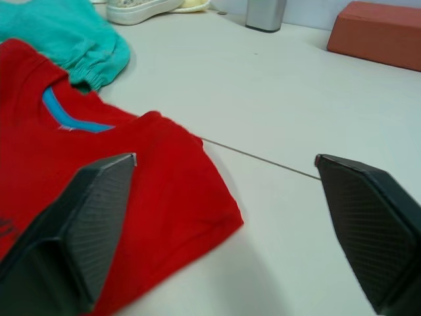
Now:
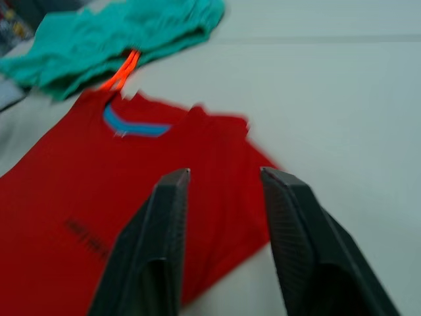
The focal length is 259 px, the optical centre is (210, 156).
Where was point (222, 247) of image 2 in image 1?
moved
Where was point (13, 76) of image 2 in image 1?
out of view
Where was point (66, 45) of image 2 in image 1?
out of view
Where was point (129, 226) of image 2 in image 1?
on the gripper
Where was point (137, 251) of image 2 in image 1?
on the gripper
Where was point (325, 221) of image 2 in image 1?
on the gripper
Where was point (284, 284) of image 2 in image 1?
on the gripper
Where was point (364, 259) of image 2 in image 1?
on the gripper
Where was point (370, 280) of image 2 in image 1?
on the gripper
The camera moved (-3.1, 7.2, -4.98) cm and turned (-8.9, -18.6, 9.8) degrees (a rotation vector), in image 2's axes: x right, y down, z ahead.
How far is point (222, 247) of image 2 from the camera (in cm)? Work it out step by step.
In image 1: it moved, so can't triangulate
Depth by eye ≈ 14.0 cm
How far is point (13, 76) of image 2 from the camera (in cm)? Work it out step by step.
In image 1: out of view, so can't triangulate
Depth by eye ≈ 35.6 cm
